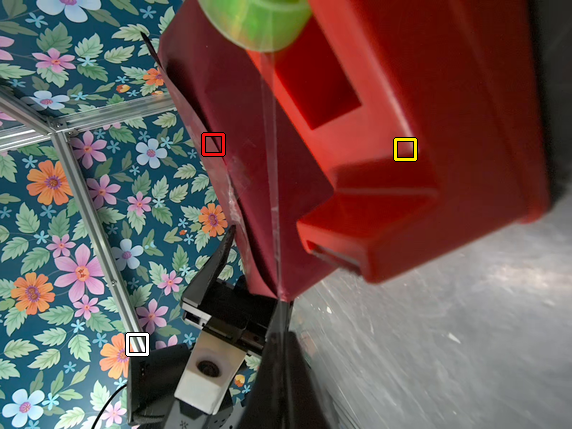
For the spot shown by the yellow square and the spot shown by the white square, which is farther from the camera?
The spot shown by the white square
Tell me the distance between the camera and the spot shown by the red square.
5.9 inches
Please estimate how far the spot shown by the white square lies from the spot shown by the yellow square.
33.9 inches
